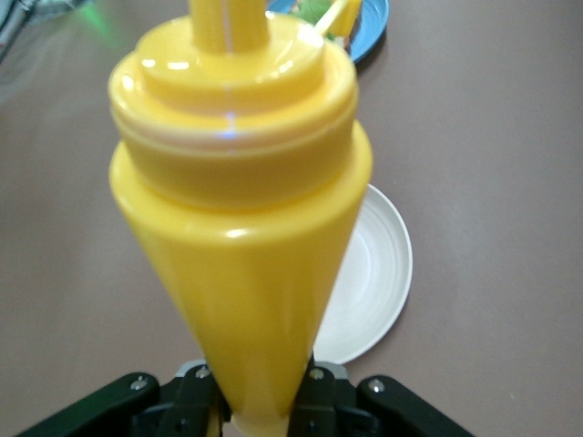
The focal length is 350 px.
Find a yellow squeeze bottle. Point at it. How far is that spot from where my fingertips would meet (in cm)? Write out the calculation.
Where the fingertips would meet: pixel (270, 348), depth ≈ 16.4 cm
Yellow squeeze bottle: pixel (240, 175), depth ≈ 5.1 cm
Forward = object depth − fingertip depth = 5.1 − 16.4 = -11.3 cm
Right of the fingertips ≈ 0.3 cm
Down from the fingertips ≈ -6.6 cm
Distance = √(forward² + right² + down²) = √((-11.3)² + 0.3² + (-6.6)²) = 13.1 cm
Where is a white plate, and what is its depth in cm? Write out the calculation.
Pixel: (371, 289)
Edges: (346, 361), (397, 211)
Apparent size = √((397 − 346)² + (361 − 211)²) = 158 px
True size ≈ 14.2 cm
Depth = focal length × true size / apparent size = 350 × 14.2 / 158 = 31.5 cm
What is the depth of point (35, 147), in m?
0.603
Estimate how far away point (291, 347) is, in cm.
8.4
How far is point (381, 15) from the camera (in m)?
0.450
